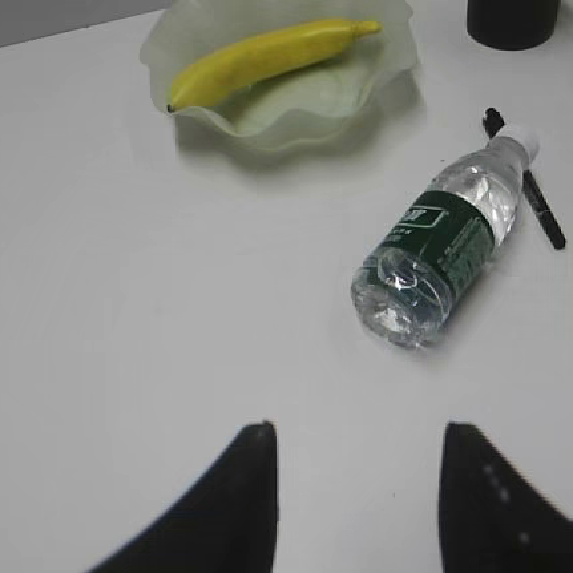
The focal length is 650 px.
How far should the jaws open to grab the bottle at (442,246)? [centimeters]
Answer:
I'd say 6 centimeters.
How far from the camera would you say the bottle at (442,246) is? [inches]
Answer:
It's 14 inches away.
